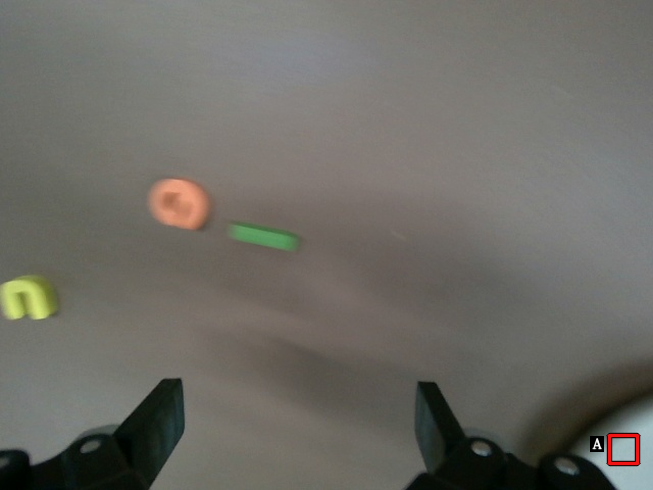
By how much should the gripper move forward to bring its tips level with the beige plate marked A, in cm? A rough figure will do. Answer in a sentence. I'd say 6 cm.
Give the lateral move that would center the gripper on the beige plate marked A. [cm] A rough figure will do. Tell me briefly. Close to 19 cm to the right.
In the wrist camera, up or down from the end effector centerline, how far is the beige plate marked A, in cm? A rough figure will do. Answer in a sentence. Nudge it 7 cm down.
